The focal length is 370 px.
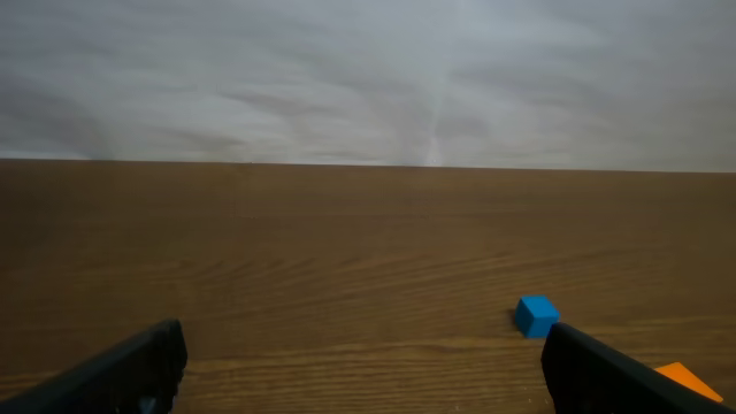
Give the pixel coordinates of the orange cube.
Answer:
(688, 380)

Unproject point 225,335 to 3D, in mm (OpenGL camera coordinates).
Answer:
(-112, -107, -312)

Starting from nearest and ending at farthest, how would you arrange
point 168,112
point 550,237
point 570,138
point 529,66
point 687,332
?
point 687,332 → point 550,237 → point 168,112 → point 529,66 → point 570,138

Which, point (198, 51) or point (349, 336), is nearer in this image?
point (349, 336)

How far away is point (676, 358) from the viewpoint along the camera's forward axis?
0.335 meters

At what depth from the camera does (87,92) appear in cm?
52.6

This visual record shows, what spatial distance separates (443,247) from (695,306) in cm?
27.5

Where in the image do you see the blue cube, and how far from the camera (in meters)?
(537, 315), 0.330 meters

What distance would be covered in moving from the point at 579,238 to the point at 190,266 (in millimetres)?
492

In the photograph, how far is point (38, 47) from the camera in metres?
0.489

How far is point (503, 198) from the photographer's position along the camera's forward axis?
59.8 cm

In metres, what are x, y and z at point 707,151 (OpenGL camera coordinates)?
(0.730, 0.119, -0.775)

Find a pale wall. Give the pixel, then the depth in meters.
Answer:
[368,69], 0.578 meters

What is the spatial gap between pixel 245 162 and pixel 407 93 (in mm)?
291

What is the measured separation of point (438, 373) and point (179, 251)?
0.291 meters

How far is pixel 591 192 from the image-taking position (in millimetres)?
652

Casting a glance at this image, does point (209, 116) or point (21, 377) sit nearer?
point (21, 377)

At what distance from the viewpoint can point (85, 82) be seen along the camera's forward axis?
520mm

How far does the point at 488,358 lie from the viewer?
0.316 meters

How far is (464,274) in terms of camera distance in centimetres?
41.4
